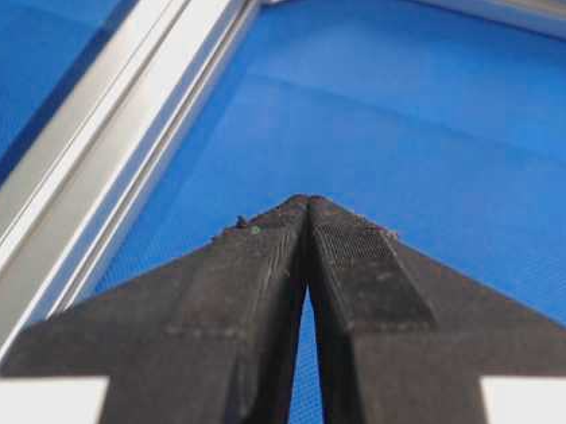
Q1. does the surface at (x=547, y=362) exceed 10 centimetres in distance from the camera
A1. No.

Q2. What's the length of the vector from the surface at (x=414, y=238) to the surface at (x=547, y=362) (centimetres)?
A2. It's about 16.9 centimetres.

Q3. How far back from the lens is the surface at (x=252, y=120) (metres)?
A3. 0.263 metres or so.

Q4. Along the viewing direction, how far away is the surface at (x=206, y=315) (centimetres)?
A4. It's roughly 8.3 centimetres from the lens.

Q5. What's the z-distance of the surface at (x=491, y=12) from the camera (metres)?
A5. Roughly 0.291 metres from the viewpoint.

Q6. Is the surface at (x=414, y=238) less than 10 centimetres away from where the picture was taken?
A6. No.

